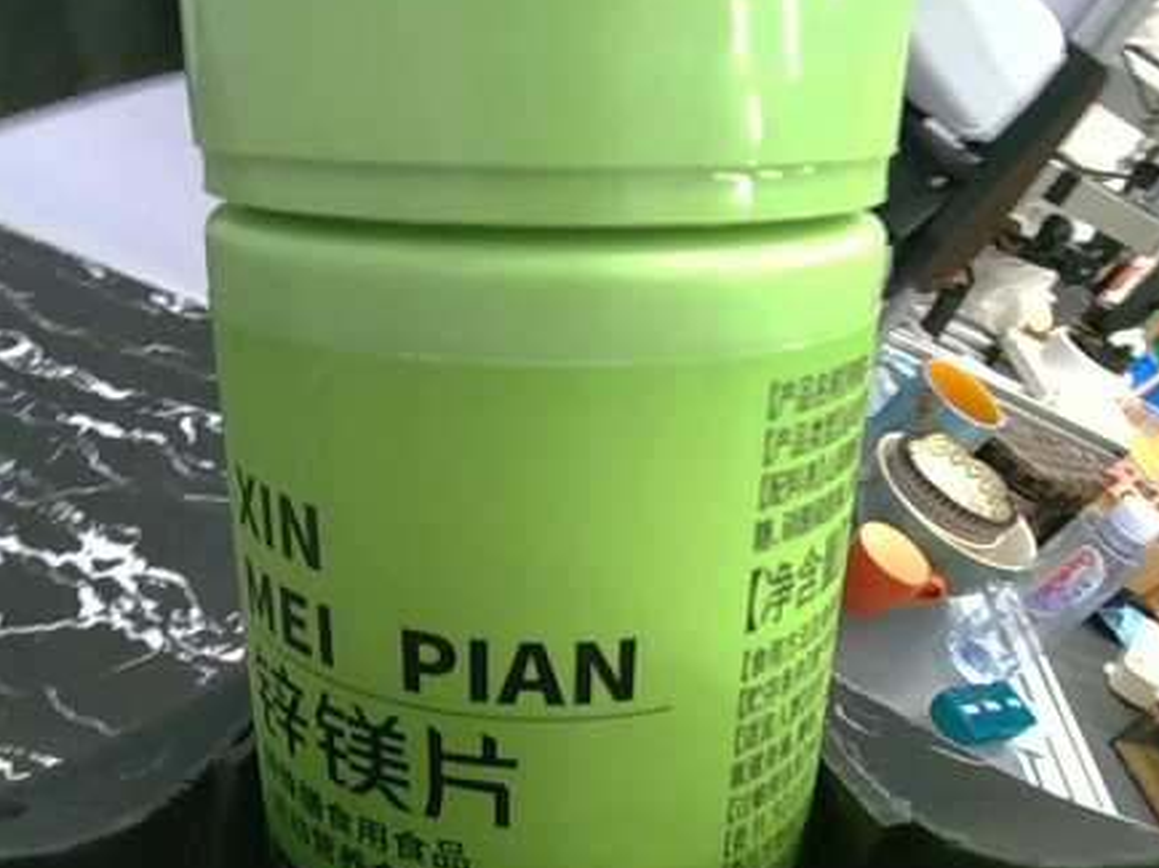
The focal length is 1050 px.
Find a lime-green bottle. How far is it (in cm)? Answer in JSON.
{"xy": [543, 108], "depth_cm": 5.7}
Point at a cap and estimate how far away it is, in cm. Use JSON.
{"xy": [543, 33], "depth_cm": 5.5}
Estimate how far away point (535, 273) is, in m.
0.06
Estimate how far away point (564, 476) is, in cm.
6.6
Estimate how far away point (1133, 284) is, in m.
1.27
